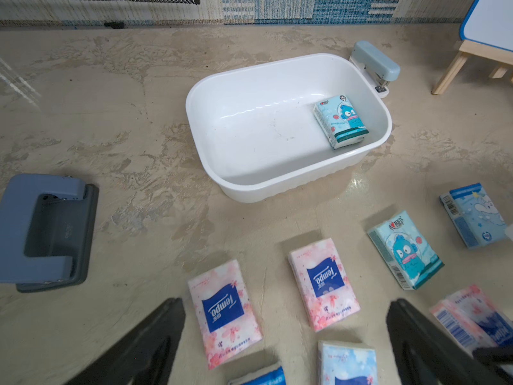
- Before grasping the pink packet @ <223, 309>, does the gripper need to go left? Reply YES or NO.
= YES.
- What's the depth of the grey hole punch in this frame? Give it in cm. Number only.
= 22.8
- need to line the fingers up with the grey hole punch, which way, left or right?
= left
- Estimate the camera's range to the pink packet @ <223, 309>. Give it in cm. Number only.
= 19.7
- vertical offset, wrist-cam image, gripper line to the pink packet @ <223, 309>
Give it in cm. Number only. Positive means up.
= -9.5
